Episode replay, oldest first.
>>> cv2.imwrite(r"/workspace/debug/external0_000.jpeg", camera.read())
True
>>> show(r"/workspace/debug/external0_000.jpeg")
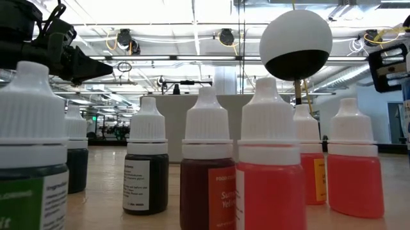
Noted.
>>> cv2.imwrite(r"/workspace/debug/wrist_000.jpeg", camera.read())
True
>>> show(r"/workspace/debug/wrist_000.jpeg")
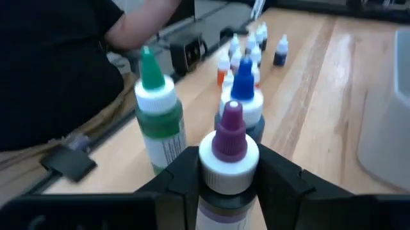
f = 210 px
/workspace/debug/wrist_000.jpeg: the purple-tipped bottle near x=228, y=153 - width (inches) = 0.5
